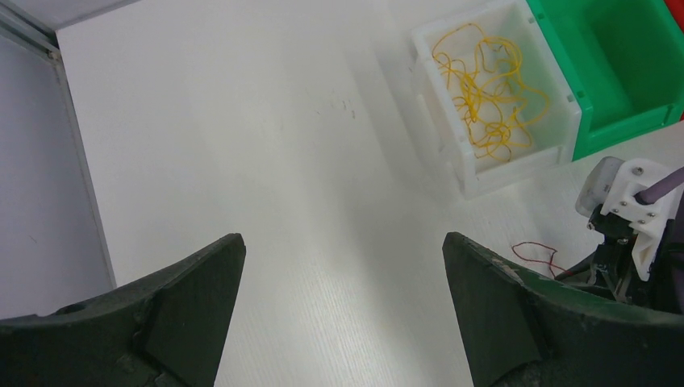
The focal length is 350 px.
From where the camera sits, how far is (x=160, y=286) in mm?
88

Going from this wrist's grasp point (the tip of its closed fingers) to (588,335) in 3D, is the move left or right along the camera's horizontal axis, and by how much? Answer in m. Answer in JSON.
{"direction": "right", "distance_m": 0.044}

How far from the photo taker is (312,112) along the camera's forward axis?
1.406ft

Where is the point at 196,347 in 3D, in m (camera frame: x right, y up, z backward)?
(-0.044, -0.044, -0.100)

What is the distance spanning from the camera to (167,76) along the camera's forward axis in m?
0.45

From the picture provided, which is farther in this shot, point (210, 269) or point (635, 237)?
point (635, 237)

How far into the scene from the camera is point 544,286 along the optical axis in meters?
0.09

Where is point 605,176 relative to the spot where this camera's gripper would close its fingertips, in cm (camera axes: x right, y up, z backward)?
(17.3, 3.1, -8.0)

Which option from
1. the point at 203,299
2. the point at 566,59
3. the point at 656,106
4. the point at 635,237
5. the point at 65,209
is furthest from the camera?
the point at 65,209

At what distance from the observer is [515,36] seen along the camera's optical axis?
364mm

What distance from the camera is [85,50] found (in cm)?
46.1

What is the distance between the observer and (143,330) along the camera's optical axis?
0.07m

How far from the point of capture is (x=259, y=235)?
410 mm

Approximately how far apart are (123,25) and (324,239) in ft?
1.30

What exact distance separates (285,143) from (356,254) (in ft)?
0.52

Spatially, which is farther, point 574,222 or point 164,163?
point 164,163

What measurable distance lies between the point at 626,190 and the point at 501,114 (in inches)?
7.73

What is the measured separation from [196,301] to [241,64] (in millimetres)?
407

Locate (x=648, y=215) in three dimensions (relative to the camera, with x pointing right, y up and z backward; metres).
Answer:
(0.191, -0.013, -0.219)

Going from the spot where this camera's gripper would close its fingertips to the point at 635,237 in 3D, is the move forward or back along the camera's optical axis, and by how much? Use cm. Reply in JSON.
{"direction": "forward", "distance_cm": 9.1}

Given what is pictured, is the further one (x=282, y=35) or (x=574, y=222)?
(x=282, y=35)

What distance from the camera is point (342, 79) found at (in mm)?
433

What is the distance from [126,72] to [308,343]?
0.41m

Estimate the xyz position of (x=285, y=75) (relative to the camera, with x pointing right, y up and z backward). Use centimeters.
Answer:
(-7.9, 15.1, -43.8)

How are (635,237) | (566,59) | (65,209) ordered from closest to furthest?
(635,237) → (566,59) → (65,209)

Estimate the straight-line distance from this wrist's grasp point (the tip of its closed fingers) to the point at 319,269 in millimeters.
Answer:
261

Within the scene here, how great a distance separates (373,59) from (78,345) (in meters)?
0.43
